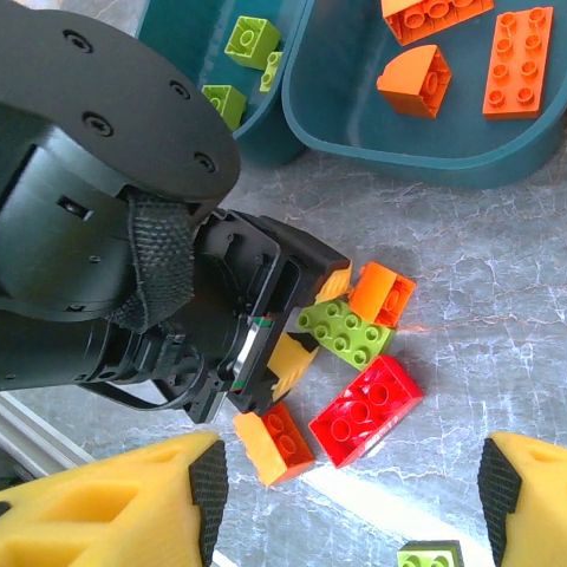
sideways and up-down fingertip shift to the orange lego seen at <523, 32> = Right 10.1 cm, up 8.5 cm
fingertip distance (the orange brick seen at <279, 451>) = 20.0 cm
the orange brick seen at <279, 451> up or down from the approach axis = Down
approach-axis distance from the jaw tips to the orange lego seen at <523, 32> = 23.5 cm
